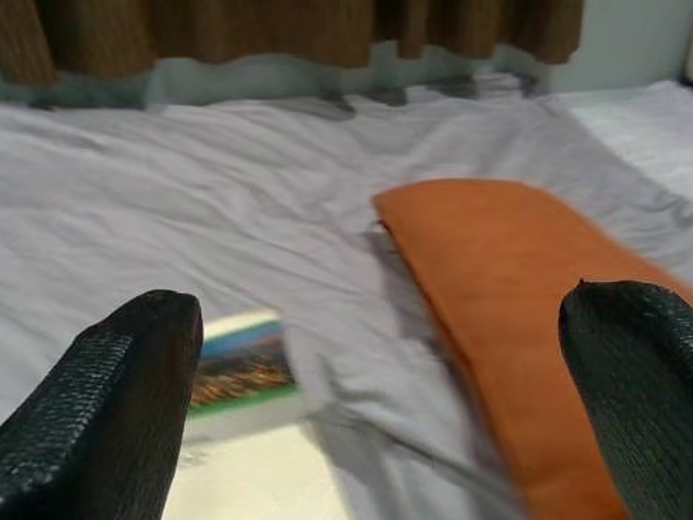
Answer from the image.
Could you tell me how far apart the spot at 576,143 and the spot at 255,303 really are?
approximately 0.632 meters

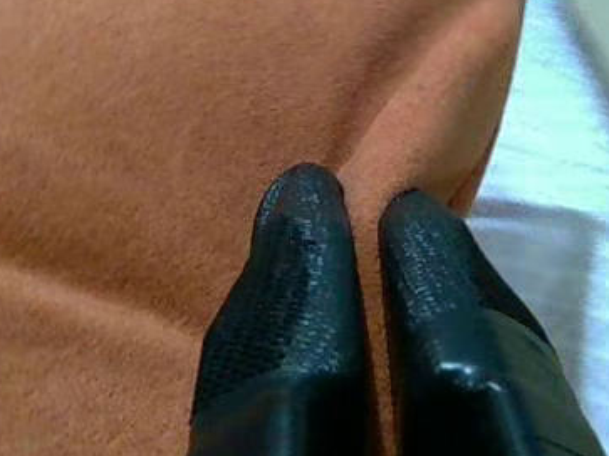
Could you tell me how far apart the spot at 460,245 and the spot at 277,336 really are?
approximately 0.025 meters

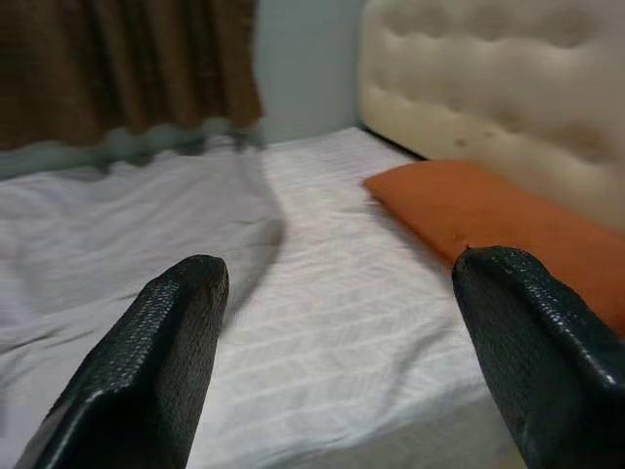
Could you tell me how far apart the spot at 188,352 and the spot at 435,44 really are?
approximately 0.951 meters

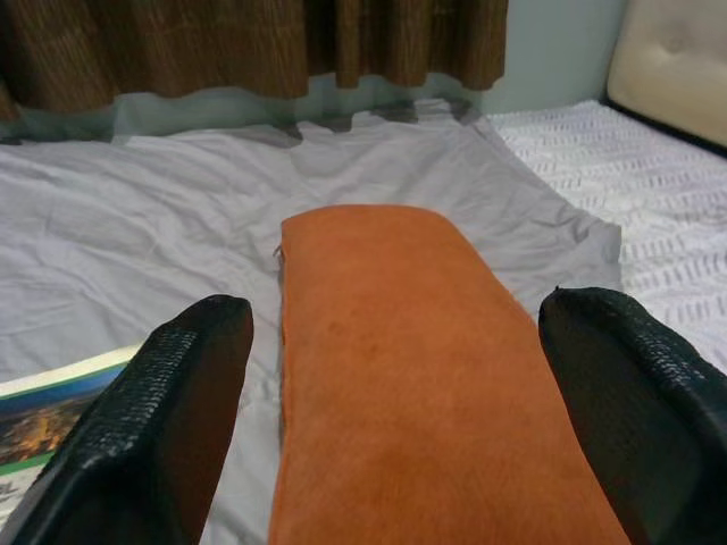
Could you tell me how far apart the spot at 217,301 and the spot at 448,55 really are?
approximately 0.986 meters

